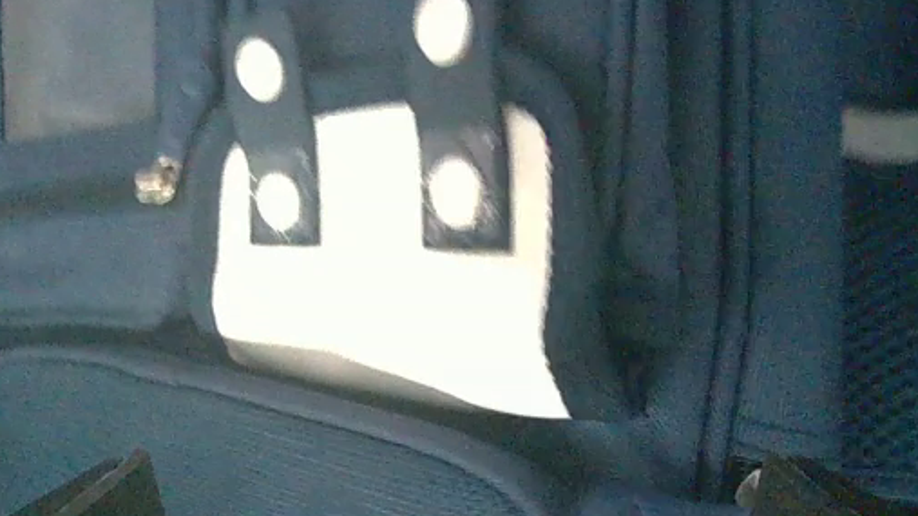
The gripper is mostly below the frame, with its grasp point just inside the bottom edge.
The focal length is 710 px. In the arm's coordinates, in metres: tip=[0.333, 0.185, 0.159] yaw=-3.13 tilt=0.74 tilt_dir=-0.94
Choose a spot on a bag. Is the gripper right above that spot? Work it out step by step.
Bag: pixel (410, 172)
Going straight down, the gripper lands at: (587, 440)
Gap right in the image ≈ -0.035 m
Gap up in the image ≈ 0.057 m
Image right, in the arm's axes = (cos(yaw), sin(yaw)) = (cos(-3.13), sin(-3.13)) = (-1.000, -0.012)
Image up, in the arm's axes = (-sin(yaw), cos(yaw)) = (0.012, -1.000)
Move = gap right · image right + gap up · image up = -0.035 · (-1.000, -0.012) + 0.057 · (0.012, -1.000) = (0.036, -0.057) m
Goal = tip + move = (0.333, 0.185) + (0.036, -0.057) = (0.369, 0.128) m
Distance to move = √(0.036² + (-0.057)²) = 0.067 m
Lined up (within 0.02 m)? 0.067 ≥ 0.02, so no
